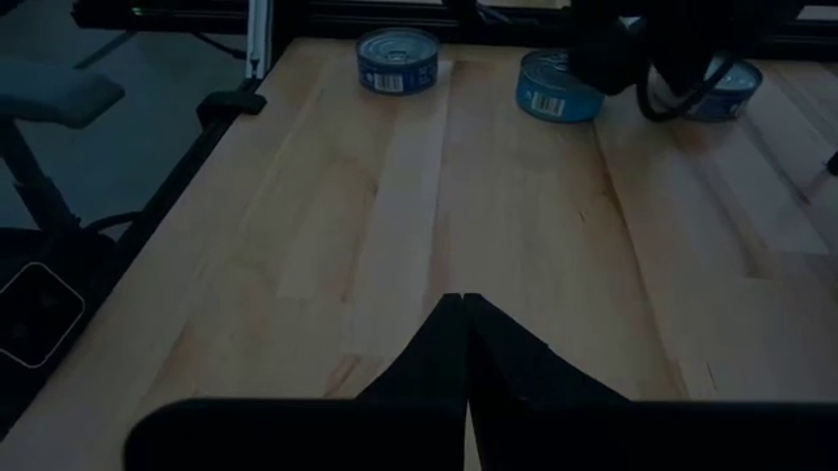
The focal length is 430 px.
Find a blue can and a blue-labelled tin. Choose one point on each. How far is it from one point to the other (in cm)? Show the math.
Blue can: pixel (720, 106), depth ≈ 39.5 cm
Blue-labelled tin: pixel (397, 51), depth ≈ 42.5 cm
Offset across the image ≈ 31.2 cm
Depth offset = 42.5 − 39.5 = 3.0 cm
Distance = √(offset across the image² + depth offset²) = √(31.2² + 3.0²) = 31.3 cm
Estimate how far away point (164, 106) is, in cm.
42.2
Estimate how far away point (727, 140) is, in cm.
38.0
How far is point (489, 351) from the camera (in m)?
0.074
